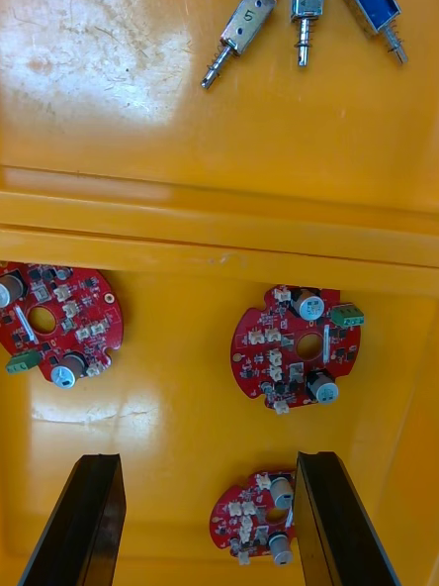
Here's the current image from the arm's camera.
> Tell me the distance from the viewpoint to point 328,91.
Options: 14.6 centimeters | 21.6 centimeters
21.6 centimeters
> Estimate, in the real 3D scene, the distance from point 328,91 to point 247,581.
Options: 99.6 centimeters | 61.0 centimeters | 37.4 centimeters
37.4 centimeters
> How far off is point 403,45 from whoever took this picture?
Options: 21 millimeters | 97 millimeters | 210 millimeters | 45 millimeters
210 millimeters
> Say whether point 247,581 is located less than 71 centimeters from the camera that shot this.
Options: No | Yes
Yes
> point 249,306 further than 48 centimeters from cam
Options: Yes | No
No
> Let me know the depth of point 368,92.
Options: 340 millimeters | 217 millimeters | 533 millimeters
217 millimeters
